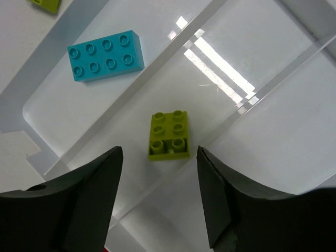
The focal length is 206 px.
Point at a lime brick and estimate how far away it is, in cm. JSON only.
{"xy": [169, 135], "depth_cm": 17.0}
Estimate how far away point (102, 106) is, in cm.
20.8
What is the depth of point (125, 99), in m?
0.199
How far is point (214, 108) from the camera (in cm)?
19.1
